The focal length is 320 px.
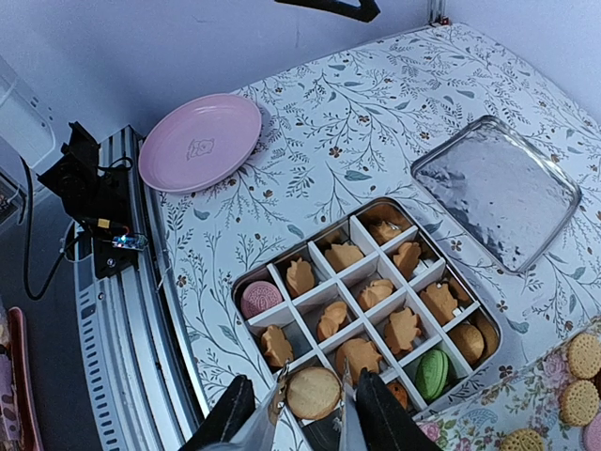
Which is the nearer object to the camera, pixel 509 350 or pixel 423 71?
pixel 509 350

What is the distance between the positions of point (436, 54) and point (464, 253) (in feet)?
1.316

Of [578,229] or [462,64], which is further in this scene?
[462,64]

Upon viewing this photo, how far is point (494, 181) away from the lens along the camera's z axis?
13.61 inches

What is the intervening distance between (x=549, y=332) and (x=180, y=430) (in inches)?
15.45

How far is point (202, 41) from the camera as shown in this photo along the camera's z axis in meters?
0.492

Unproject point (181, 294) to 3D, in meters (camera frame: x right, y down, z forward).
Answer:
(-0.137, 0.081, 0.344)

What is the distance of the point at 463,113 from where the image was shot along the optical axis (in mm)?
416

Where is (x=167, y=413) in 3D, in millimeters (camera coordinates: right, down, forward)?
(-140, 198, 274)

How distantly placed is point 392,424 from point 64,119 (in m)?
0.423

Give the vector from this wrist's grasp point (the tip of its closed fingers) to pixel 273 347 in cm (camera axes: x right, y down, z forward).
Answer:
(-2.5, 5.2, 16.4)

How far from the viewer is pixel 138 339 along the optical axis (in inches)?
12.64

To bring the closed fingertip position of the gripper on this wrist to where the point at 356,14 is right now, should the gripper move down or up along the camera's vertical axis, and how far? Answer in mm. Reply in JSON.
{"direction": "up", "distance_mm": 212}

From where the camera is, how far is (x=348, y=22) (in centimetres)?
57.1

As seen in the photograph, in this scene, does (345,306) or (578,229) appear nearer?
(345,306)

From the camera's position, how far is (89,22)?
14.49 inches

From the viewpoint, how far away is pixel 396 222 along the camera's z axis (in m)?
0.312

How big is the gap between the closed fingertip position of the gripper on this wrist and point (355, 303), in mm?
171

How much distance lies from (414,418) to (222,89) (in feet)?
2.010

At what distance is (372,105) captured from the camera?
1.478 feet

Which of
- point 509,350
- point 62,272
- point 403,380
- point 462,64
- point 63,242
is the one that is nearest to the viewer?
point 403,380

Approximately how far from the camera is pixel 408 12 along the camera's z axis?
59.6 centimetres

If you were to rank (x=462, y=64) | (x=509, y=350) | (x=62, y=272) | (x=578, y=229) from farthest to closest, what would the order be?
1. (x=462, y=64)
2. (x=62, y=272)
3. (x=578, y=229)
4. (x=509, y=350)

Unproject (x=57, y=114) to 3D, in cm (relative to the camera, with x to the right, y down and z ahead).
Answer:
(-28.8, -12.9, 28.7)

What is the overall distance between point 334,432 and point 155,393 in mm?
192

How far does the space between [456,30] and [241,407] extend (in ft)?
2.454

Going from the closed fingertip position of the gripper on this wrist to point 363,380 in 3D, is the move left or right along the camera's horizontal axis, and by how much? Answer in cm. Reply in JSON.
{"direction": "right", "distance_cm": 1.7}
